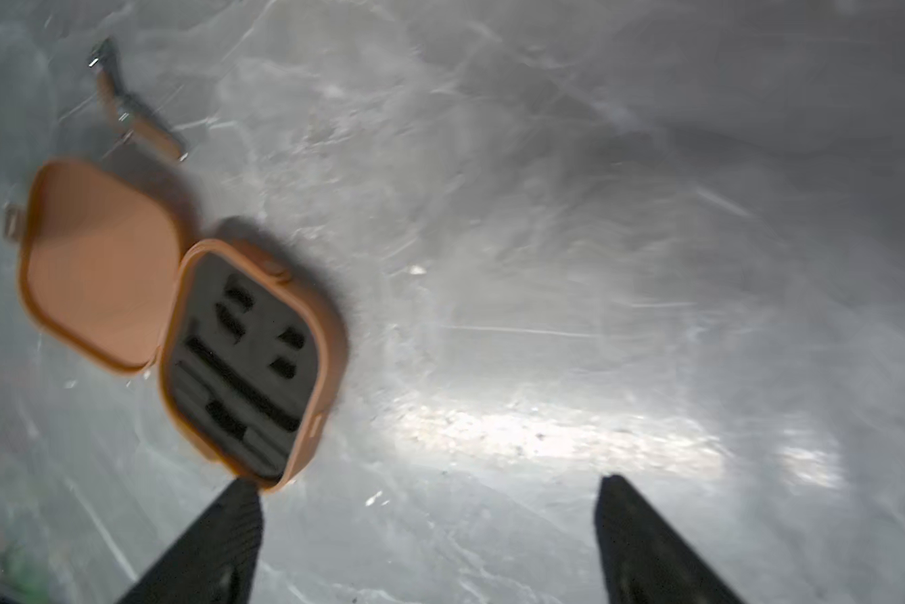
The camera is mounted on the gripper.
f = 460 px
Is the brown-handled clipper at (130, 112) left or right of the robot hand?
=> left
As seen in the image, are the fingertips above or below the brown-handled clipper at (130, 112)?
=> below
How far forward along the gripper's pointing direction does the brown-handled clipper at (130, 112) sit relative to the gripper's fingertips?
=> 9 inches
